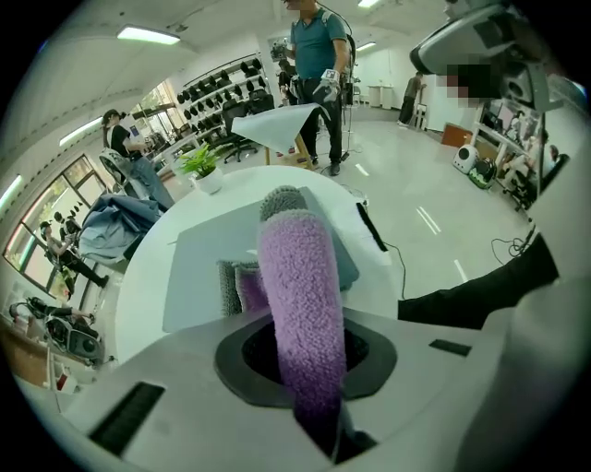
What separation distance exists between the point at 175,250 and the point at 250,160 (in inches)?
95.85

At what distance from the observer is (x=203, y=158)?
0.214m

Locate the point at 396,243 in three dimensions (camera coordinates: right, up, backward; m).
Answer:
(0.684, -0.055, -0.861)

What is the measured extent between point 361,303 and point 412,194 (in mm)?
1509

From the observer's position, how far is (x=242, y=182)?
270 millimetres

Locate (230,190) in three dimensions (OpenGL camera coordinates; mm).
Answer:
(-139, 93, -260)

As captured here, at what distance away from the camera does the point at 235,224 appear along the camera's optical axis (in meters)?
0.179

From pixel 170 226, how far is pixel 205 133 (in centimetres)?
335.0

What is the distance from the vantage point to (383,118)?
2.803 meters

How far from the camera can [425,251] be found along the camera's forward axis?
0.783 metres

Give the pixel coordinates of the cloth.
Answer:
(300, 296)

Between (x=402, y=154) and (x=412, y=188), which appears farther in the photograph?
(x=402, y=154)

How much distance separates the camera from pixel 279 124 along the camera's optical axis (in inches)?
26.17

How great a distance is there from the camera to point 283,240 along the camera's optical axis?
0.200 feet

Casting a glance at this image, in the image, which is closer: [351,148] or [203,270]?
[203,270]

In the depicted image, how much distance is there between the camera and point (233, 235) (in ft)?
0.546

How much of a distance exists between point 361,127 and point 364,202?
8.710 ft

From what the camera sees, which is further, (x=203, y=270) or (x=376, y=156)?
(x=376, y=156)
